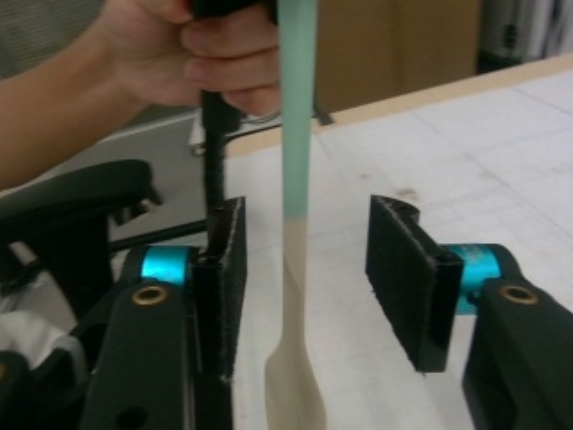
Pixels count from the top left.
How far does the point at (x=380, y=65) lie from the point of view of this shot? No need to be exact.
~188 centimetres
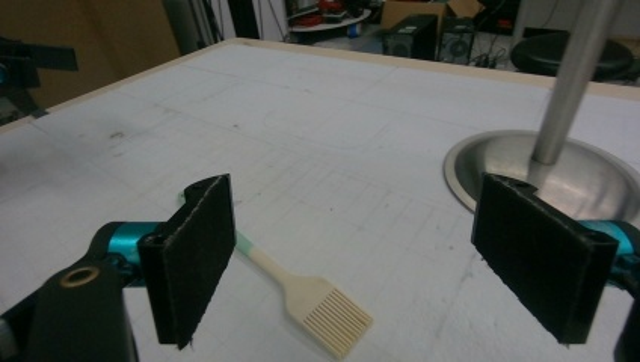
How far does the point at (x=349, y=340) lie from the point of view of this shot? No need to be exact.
~18 centimetres
